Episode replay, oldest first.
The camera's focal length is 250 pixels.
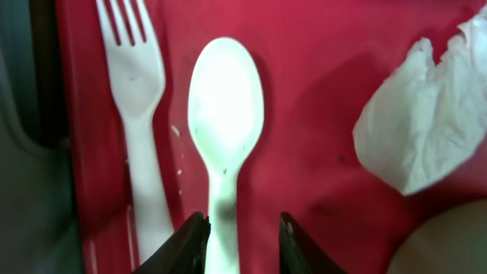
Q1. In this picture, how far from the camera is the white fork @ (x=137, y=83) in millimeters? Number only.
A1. 111

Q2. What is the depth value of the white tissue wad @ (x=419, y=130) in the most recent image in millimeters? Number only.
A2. 80

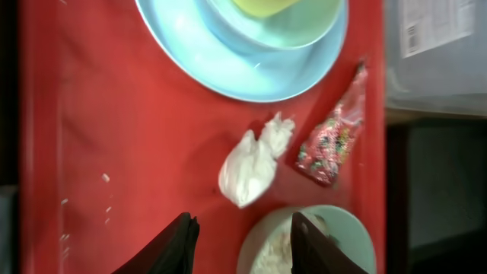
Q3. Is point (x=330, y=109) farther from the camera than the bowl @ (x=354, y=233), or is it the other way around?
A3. point (x=330, y=109)

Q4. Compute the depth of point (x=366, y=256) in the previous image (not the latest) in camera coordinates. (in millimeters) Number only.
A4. 121

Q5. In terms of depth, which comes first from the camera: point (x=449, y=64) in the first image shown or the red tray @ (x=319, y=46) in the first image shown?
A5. point (x=449, y=64) in the first image shown

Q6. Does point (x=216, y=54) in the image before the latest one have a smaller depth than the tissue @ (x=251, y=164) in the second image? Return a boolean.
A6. True

